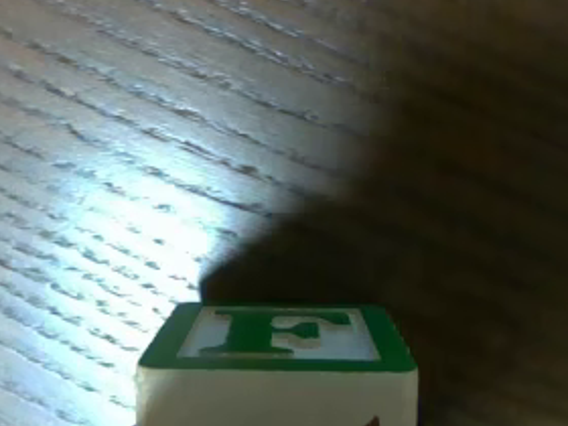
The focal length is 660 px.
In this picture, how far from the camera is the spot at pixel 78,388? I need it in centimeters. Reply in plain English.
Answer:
The spot at pixel 78,388 is at a depth of 10.8 cm.
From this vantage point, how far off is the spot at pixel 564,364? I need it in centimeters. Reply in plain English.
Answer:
From the viewpoint of this photo, the spot at pixel 564,364 is 9.5 cm away.
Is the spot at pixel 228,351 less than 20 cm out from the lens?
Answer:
yes
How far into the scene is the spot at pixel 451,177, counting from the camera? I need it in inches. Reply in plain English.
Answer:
From the lens, the spot at pixel 451,177 is about 3.5 in away.
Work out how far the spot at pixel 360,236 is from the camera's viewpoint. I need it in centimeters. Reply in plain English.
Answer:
The camera is separated from the spot at pixel 360,236 by 9.4 cm.
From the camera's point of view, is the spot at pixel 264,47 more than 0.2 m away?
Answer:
no
